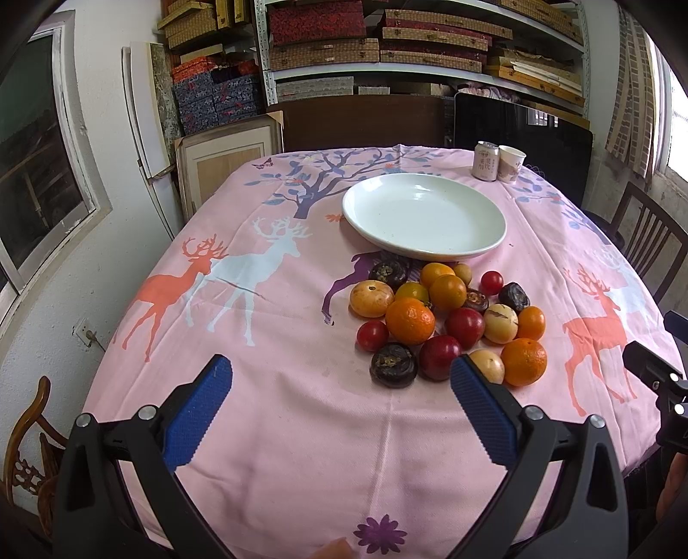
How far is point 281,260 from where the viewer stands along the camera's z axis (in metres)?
0.35

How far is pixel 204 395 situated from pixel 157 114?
1649 mm

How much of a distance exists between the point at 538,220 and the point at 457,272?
283 mm

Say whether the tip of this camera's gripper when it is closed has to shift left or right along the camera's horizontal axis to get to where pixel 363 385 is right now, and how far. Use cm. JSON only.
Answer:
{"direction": "right", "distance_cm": 2.0}

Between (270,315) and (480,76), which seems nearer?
(270,315)

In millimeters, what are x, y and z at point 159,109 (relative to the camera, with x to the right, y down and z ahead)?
(-1017, -975, 979)

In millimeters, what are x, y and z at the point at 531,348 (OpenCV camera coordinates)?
(166, 57, 180)

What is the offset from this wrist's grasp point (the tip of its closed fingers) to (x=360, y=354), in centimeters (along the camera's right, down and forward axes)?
(1.9, 3.1, 10.9)

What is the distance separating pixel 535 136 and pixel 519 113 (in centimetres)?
16.6

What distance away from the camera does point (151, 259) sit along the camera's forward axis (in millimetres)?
1166

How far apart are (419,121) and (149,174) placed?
4.721 ft

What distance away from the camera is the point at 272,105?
109.9 cm

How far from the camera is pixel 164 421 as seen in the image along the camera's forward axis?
0.06 meters

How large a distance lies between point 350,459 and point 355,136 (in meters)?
1.33

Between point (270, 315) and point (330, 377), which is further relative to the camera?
point (270, 315)

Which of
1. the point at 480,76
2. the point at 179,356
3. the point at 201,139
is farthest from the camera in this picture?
the point at 201,139

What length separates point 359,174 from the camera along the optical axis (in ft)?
1.86

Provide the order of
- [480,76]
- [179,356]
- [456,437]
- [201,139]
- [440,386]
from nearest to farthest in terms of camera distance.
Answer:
[456,437]
[440,386]
[179,356]
[480,76]
[201,139]

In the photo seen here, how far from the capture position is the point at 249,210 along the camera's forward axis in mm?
461

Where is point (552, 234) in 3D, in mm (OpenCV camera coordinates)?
(377, -86, 354)

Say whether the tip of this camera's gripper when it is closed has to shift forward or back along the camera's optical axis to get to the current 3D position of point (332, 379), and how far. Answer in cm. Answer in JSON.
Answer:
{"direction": "forward", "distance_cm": 9.1}

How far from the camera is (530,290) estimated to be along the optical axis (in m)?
0.28

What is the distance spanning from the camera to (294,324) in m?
0.27

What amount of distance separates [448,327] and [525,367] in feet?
0.27

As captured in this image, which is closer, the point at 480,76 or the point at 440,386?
the point at 440,386

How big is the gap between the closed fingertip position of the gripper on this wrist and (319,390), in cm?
10.1

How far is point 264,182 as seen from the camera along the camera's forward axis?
0.57 meters
